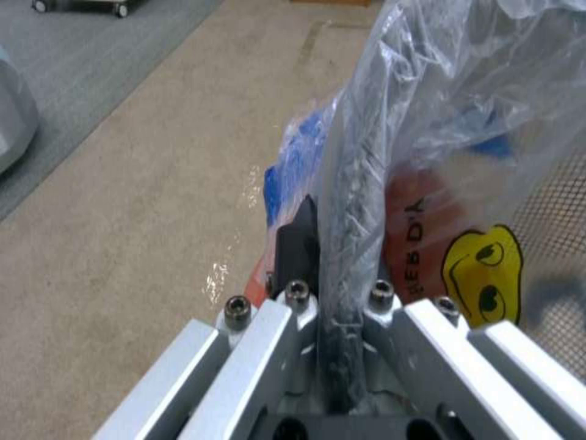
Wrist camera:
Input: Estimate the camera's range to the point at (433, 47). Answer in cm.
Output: 11 cm
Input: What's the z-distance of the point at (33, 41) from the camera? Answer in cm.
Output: 130 cm
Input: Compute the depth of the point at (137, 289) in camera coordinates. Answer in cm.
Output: 55 cm
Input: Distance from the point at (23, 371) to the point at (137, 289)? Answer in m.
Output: 0.18 m
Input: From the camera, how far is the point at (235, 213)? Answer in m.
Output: 0.66 m
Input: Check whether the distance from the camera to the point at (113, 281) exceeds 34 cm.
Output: yes
